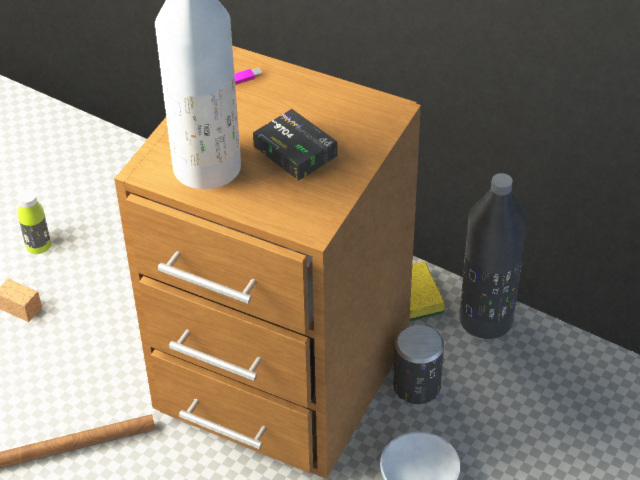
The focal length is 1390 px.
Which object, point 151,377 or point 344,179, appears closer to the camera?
point 344,179

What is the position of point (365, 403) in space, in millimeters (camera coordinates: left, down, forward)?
(-69, 249, 2119)

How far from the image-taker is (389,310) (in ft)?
6.802

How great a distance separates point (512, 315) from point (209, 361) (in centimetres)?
56.5

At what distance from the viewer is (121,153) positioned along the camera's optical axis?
8.344 feet

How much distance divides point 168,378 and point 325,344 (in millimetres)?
319

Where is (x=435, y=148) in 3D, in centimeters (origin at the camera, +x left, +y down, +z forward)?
(-21.7, -17.2, 261.2)

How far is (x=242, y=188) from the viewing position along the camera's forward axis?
1774mm

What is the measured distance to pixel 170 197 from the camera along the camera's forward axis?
1764 millimetres

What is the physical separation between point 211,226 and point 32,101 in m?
1.014

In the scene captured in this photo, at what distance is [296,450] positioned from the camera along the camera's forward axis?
79.31 inches

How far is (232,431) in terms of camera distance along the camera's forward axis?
200.2 cm

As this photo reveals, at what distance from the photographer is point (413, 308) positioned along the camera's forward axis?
224.4cm

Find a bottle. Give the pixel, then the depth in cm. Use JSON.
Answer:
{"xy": [33, 223], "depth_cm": 232.0}

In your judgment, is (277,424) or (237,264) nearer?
(237,264)

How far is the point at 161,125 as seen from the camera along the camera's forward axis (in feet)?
6.095

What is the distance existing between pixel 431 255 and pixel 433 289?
1.817 ft

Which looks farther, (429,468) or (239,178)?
(429,468)
